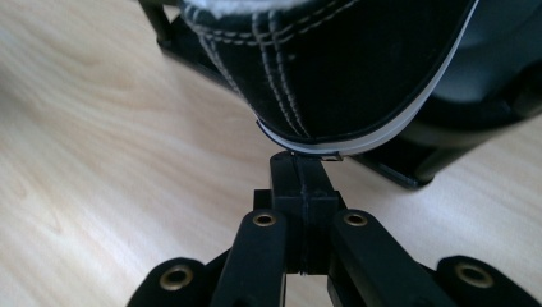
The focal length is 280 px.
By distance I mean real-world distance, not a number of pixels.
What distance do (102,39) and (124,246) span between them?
214mm

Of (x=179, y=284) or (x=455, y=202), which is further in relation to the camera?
(x=455, y=202)

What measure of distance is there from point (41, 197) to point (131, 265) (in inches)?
3.98

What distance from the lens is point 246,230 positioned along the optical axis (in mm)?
71

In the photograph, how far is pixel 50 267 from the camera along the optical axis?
0.208 meters

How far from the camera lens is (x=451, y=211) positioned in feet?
0.661

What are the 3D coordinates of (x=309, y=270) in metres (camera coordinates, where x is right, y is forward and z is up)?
(0.012, 0.084, -0.035)

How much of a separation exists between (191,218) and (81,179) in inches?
4.07

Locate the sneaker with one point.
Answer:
(332, 63)

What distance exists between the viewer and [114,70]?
0.888 ft

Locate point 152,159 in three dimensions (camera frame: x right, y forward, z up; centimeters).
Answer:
(-9.9, 23.4, -0.5)

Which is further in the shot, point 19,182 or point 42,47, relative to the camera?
point 42,47

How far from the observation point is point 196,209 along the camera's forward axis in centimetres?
21.6

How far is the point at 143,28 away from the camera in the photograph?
0.941 ft

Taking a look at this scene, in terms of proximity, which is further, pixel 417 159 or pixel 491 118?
pixel 417 159

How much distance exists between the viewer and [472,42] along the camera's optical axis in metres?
0.121

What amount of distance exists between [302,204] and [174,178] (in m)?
0.169

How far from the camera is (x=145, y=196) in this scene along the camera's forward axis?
223mm
